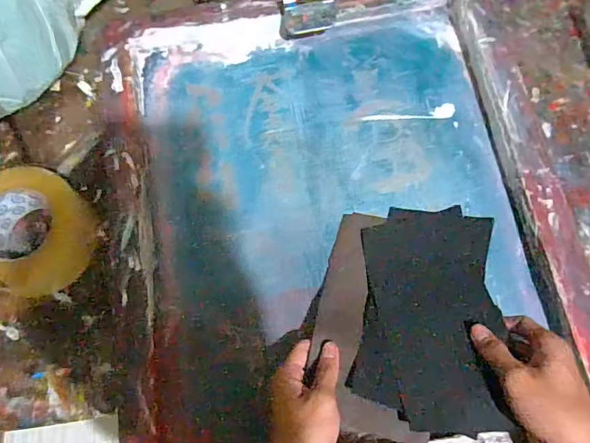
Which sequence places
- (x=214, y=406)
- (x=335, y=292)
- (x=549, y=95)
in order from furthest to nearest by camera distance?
(x=549, y=95), (x=335, y=292), (x=214, y=406)

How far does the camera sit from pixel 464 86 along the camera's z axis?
567 millimetres

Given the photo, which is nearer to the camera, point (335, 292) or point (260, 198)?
point (335, 292)

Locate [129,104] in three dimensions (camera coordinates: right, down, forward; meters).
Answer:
(-0.196, -0.136, 0.551)

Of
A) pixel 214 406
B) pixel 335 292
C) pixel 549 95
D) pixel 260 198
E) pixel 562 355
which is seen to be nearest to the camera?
pixel 562 355

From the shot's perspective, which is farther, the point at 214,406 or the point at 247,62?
the point at 247,62

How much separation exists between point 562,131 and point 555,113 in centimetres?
2.3

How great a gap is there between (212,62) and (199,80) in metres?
0.032

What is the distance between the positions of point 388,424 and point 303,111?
1.162 feet

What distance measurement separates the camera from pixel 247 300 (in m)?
0.470

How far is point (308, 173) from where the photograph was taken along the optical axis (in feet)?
1.718

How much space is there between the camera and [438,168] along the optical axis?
528 mm

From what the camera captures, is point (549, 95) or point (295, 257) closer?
point (295, 257)

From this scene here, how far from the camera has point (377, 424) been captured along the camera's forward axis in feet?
1.300

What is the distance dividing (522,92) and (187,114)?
386mm

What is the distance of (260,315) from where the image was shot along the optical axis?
465 mm

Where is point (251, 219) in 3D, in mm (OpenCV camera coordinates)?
(-48, 0, 504)

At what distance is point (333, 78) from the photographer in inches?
22.40

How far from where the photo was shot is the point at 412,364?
0.423 metres

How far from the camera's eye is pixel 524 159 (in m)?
0.503

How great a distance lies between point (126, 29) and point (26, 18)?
11.4 cm

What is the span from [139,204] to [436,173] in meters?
0.331

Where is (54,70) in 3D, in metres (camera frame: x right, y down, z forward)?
(-0.293, -0.181, 0.568)
